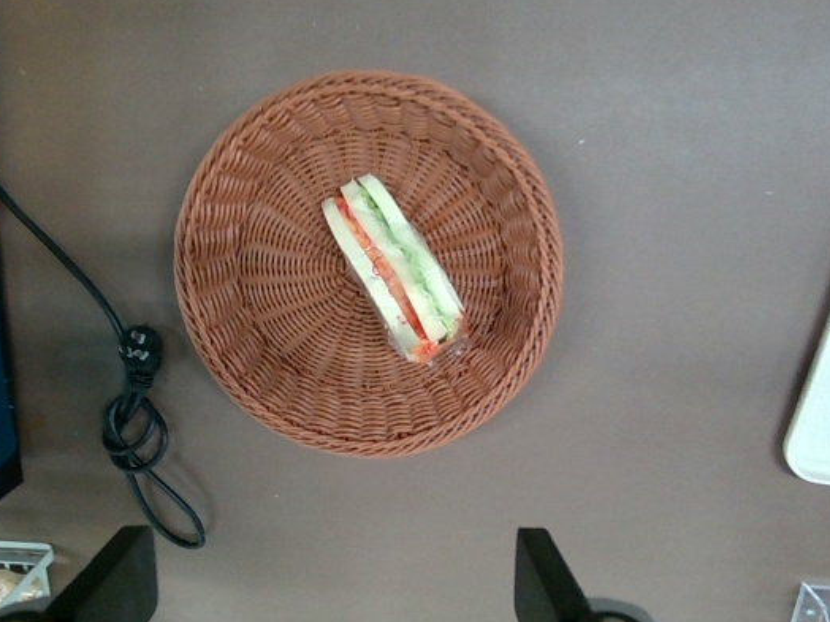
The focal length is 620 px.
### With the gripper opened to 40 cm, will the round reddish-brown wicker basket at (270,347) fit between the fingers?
Yes

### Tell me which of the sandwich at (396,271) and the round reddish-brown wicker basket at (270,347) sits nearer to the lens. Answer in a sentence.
The sandwich is nearer the lens.

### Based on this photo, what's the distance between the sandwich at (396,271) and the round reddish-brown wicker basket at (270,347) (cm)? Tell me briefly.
Best guess: 16.3 cm.

